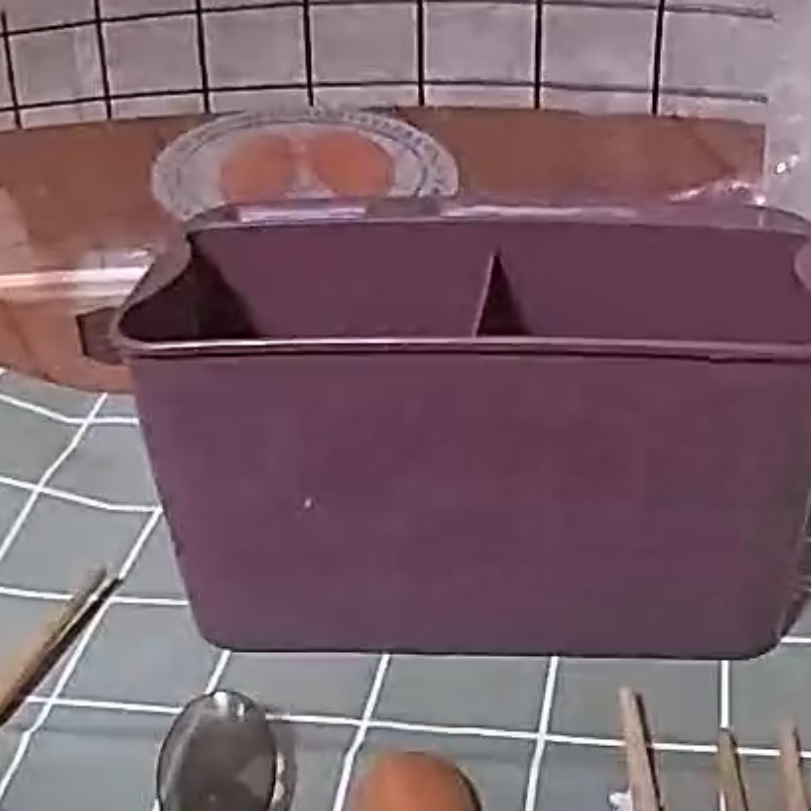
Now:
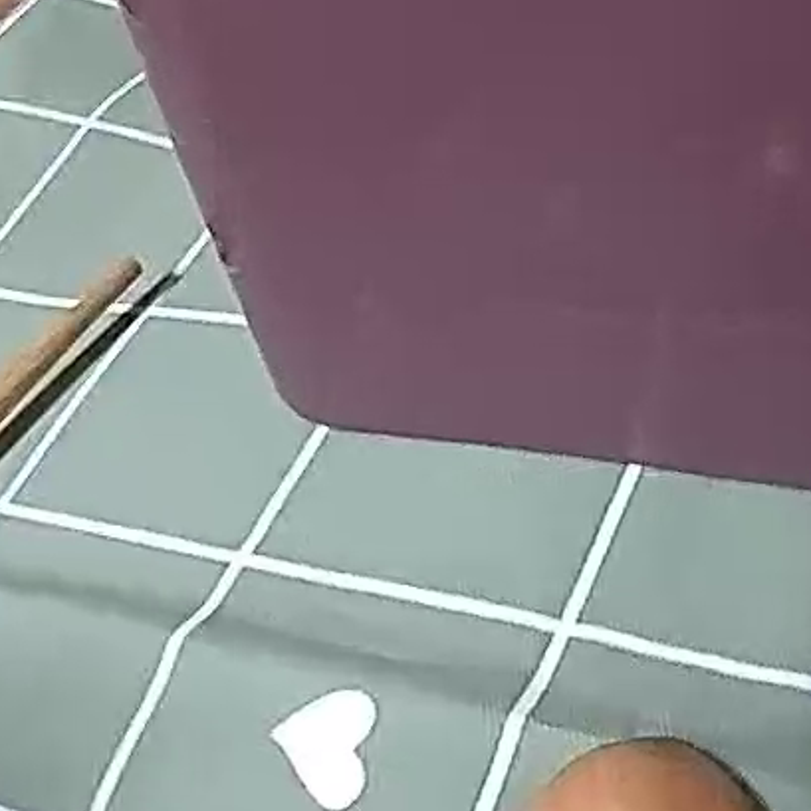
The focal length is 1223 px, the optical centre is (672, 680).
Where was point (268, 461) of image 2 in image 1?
[200, 669]
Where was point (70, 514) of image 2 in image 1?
[97, 700]
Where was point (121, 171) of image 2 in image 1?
[68, 519]
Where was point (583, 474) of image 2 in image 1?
[363, 659]
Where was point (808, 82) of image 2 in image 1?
[448, 471]
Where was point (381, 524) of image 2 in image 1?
[269, 690]
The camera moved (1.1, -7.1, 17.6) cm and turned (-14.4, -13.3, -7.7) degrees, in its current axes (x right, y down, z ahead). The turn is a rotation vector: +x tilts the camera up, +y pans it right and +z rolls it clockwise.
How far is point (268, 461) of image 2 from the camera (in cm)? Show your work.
In image 1: (200, 669)
Lens distortion: too large to triangulate
Depth ≈ 17.6 cm
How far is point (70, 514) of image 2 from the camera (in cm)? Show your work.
In image 1: (97, 700)
Lens distortion: too large to triangulate
Depth ≈ 17.3 cm
